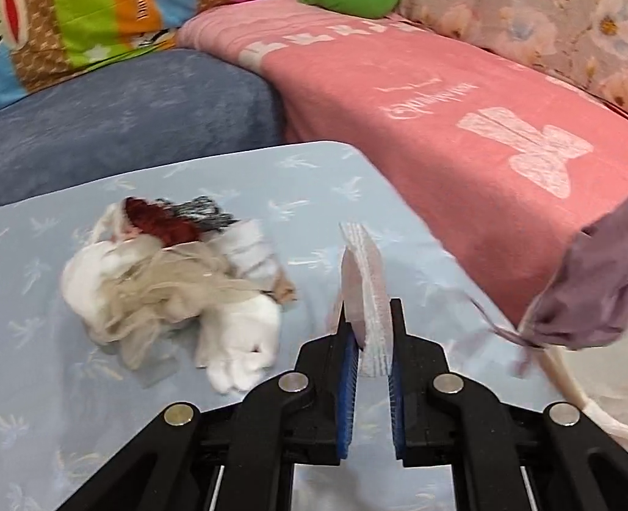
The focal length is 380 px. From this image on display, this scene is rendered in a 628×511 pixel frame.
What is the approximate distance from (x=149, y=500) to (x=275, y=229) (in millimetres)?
387

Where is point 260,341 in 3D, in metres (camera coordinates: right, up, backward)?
(-0.046, -0.072, -0.308)

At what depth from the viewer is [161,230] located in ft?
0.959

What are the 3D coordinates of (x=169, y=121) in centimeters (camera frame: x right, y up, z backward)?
(-28.0, 24.1, -64.1)

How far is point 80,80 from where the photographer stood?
72.5 centimetres

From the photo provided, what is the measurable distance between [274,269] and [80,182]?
41.7cm

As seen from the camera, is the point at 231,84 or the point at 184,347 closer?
the point at 184,347

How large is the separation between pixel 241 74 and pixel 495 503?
854 millimetres

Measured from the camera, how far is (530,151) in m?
0.522

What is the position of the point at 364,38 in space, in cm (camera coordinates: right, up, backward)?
(11.3, 54.6, -83.0)

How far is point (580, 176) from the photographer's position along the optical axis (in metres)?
0.492

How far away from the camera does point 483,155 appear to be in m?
0.496

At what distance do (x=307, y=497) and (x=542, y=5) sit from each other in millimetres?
1180

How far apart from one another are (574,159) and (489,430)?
25.93 inches

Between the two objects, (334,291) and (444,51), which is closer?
(334,291)

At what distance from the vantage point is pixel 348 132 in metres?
0.632

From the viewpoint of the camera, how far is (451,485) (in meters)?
0.245

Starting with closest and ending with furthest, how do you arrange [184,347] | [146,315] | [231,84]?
1. [146,315]
2. [184,347]
3. [231,84]

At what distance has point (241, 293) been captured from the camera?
0.331m

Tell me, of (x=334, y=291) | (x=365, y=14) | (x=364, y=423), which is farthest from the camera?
(x=365, y=14)

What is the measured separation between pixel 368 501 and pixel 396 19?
1332mm

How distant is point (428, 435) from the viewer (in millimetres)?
68

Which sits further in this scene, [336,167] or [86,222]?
[336,167]
